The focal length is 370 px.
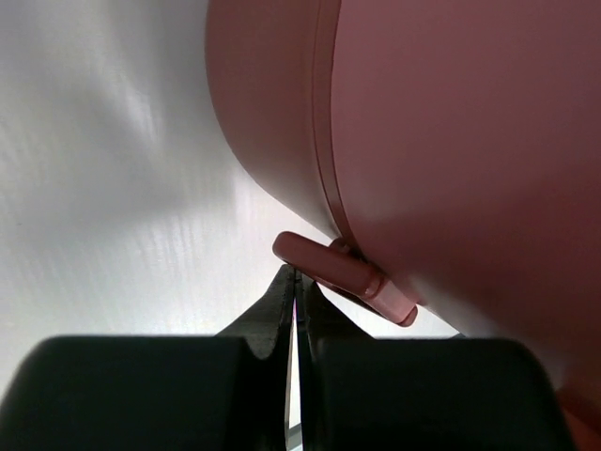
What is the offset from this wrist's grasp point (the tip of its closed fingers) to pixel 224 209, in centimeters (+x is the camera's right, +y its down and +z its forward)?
(-3.5, -2.8, 2.8)

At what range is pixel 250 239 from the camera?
0.628 ft

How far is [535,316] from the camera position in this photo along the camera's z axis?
0.198 ft

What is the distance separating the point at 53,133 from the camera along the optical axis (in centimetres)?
12.8

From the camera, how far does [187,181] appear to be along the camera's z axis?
0.161 m

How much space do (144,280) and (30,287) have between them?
4.3 centimetres

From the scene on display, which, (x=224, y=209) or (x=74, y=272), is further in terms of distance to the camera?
(x=224, y=209)

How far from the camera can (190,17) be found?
0.137 m

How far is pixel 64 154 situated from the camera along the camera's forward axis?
0.133 metres

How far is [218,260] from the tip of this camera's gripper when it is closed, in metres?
0.055

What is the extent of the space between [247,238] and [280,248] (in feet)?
0.263

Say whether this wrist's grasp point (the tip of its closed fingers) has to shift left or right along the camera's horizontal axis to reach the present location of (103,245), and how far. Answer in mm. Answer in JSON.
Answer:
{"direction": "left", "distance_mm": 81}

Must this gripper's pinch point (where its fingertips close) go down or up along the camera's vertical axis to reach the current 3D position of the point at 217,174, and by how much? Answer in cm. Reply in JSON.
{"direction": "up", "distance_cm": 4.4}

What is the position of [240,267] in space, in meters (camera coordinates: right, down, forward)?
(-0.033, 0.020, 0.195)

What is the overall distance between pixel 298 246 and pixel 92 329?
0.116 m

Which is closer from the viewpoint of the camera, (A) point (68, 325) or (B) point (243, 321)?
(B) point (243, 321)

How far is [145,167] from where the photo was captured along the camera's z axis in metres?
0.150

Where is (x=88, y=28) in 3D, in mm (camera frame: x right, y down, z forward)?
(-72, -68, 122)

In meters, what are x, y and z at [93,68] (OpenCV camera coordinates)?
(-0.073, -0.056, 0.127)

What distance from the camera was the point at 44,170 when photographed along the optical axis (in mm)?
131

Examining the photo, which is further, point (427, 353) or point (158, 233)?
point (158, 233)

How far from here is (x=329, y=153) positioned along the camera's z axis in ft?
0.283

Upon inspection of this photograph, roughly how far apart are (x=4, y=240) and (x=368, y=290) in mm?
133

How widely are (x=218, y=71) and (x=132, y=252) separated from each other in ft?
0.281

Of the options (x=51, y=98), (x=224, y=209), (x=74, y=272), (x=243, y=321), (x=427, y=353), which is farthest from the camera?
(x=224, y=209)

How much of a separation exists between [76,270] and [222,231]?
0.210 feet

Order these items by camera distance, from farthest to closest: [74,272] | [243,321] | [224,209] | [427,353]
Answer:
[224,209] → [74,272] → [243,321] → [427,353]
